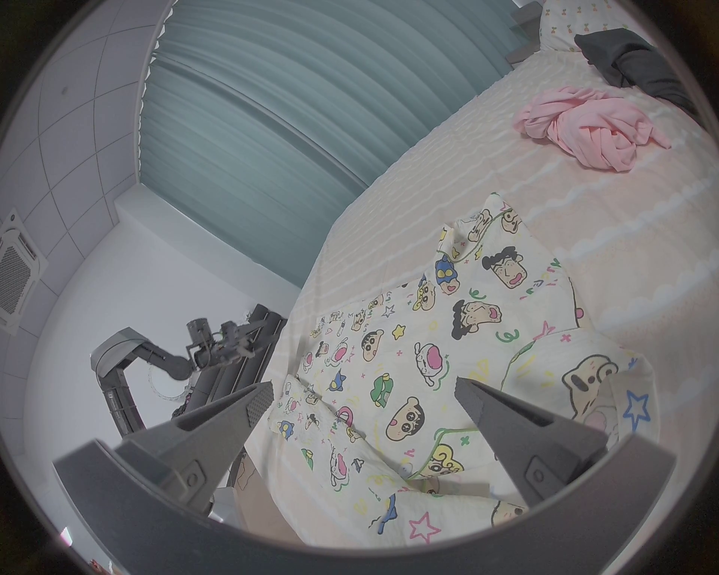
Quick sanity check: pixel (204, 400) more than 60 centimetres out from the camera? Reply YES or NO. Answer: YES
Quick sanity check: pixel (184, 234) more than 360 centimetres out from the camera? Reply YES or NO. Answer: NO
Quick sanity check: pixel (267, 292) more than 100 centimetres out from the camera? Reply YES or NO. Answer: YES
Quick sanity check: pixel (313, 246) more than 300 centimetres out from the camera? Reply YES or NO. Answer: NO
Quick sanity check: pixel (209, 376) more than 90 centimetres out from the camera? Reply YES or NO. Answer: YES
